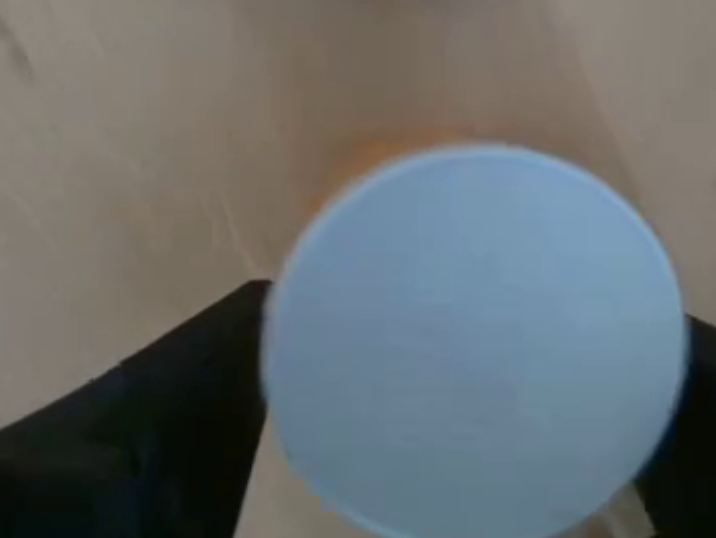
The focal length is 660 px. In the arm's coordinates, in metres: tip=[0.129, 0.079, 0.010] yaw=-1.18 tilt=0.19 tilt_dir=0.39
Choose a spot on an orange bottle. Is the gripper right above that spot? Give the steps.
Orange bottle: pixel (477, 346)
Where the gripper would land: (446, 301)
Error right in the image ≈ 0.000 m
Error up in the image ≈ 0.008 m (as if seen from straight overhead; perspective puts the point's pixel below the landing spot)
Image right, in the arm's axes = (cos(yaw), sin(yaw)) = (cos(-1.18), sin(-1.18)) = (0.381, -0.925)
Image up, in the arm's axes = (-sin(yaw), cos(yaw)) = (0.925, 0.381)
Move = error right × image right + error up × image up = 0.000 × (0.381, -0.925) + 0.008 × (0.925, 0.381) = (0.007, 0.003) m
Goal = tip + move = (0.129, 0.079) + (0.007, 0.003) = (0.136, 0.082) m
Length of the move = √(0.007² + 0.003²) = 0.008 m
Lined up (within 0.02 m)? 0.008 < 0.02, so yes
